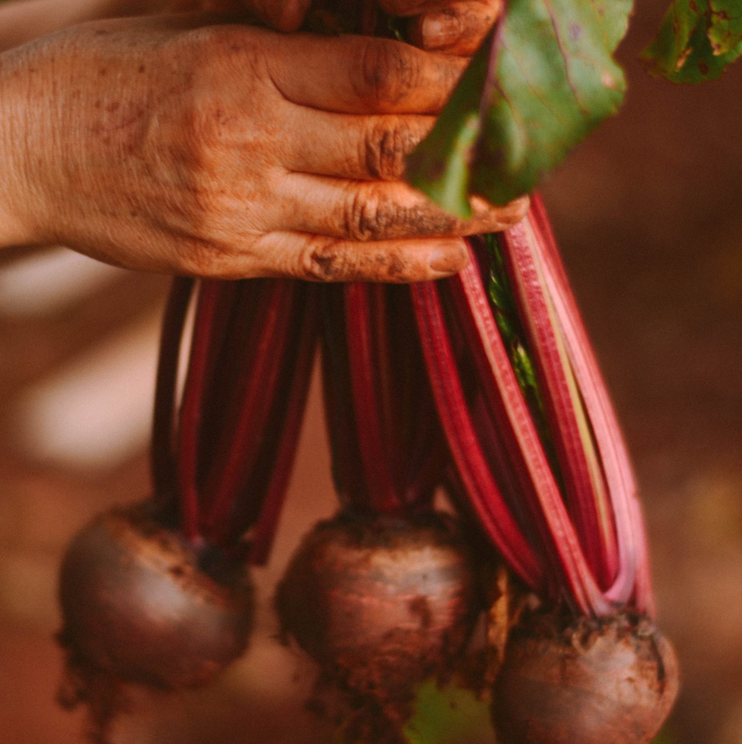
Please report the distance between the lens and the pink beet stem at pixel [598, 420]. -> 360 mm
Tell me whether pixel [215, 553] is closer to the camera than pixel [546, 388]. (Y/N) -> N
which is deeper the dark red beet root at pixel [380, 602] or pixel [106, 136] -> the dark red beet root at pixel [380, 602]
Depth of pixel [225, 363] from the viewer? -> 398 mm
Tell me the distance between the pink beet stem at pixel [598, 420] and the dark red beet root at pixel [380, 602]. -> 90 mm
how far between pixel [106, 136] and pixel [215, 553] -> 158 mm
